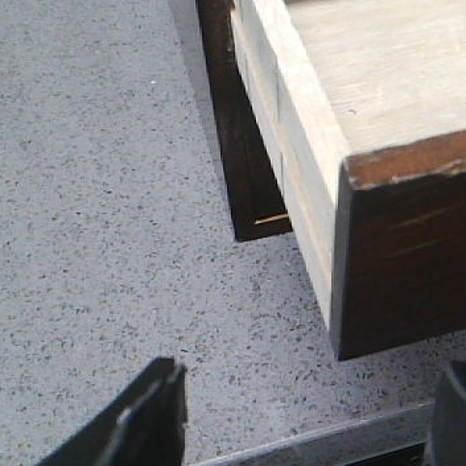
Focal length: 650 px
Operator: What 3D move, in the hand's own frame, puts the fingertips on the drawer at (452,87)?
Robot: right by 2.4 inches / up by 1.2 inches / forward by 6.7 inches
